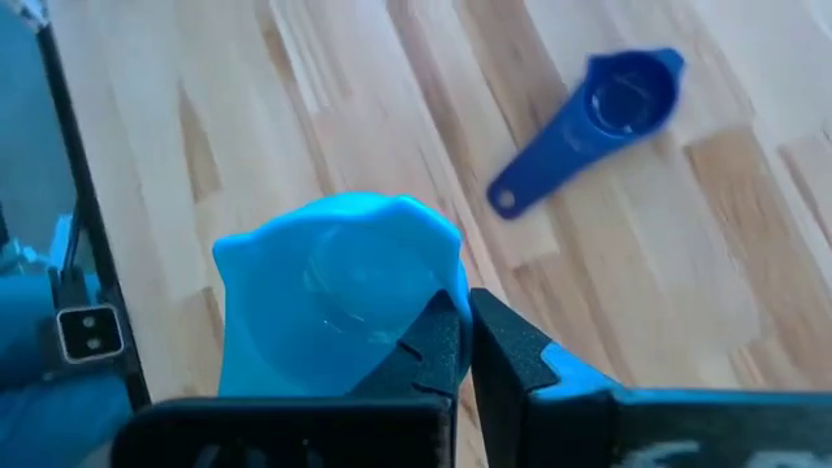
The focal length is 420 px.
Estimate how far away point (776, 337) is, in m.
0.236
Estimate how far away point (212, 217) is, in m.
0.350
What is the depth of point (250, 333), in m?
0.111
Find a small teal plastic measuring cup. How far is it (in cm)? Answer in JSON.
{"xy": [333, 274], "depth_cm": 12.1}
